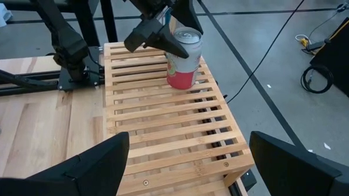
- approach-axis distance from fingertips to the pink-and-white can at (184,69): 0.283 m
